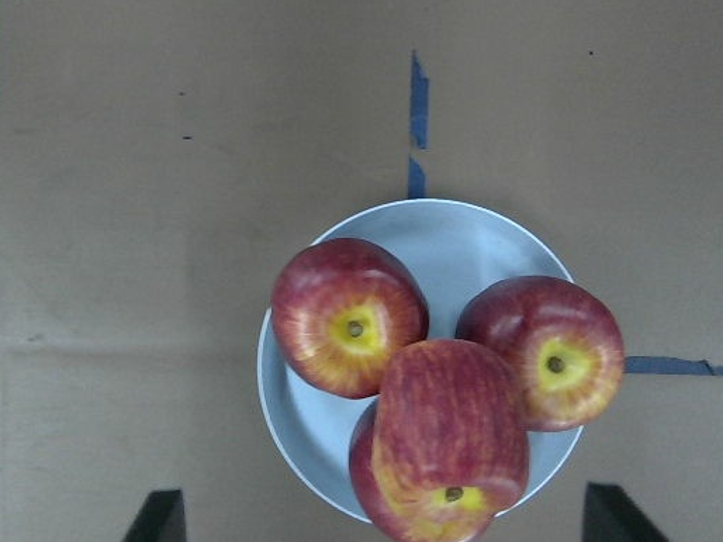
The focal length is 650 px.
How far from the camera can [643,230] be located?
0.37 m

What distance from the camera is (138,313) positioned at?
1.177 feet

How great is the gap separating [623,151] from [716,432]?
0.17 m

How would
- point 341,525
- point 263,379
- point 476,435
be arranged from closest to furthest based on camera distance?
point 476,435 → point 263,379 → point 341,525

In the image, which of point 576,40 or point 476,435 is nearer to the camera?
point 476,435

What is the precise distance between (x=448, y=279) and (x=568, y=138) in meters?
0.10

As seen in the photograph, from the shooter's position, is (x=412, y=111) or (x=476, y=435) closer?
(x=476, y=435)

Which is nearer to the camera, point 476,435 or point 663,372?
point 476,435

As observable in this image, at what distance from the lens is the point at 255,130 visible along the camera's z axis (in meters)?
0.35

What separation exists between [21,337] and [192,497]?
0.13 metres

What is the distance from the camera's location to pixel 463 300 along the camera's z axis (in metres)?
0.36

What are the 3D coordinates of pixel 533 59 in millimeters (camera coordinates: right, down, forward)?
(94, -116, 361)

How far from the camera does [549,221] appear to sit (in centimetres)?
37.0

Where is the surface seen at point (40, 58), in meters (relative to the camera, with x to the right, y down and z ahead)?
(-0.173, -0.115, 0.343)

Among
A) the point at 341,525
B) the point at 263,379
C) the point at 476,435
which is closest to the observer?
the point at 476,435

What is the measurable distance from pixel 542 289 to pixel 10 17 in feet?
1.02

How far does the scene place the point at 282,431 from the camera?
1.159 ft

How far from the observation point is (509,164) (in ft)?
1.20

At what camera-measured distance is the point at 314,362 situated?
0.971 ft

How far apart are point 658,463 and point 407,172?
0.22 metres

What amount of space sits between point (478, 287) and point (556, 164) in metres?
0.08

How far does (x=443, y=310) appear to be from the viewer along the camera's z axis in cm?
36.5

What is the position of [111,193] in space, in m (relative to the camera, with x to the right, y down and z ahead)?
(-0.137, -0.042, 0.352)
